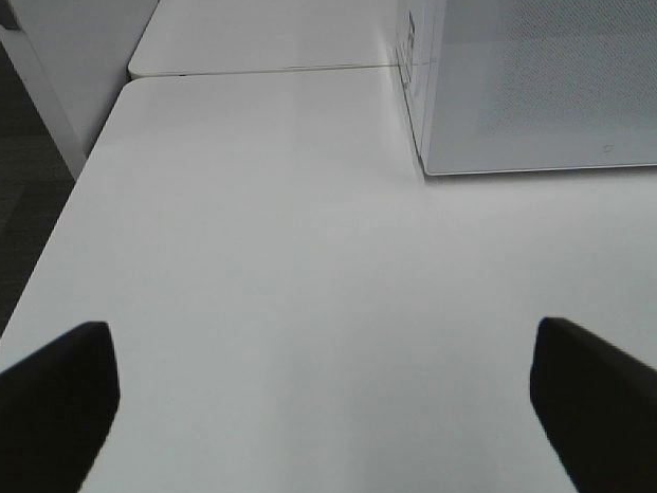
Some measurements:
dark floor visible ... YES
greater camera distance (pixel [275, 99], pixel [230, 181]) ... Pixel [275, 99]
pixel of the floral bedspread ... Not visible
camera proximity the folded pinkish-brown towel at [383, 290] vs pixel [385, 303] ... No folded pinkish-brown towel visible
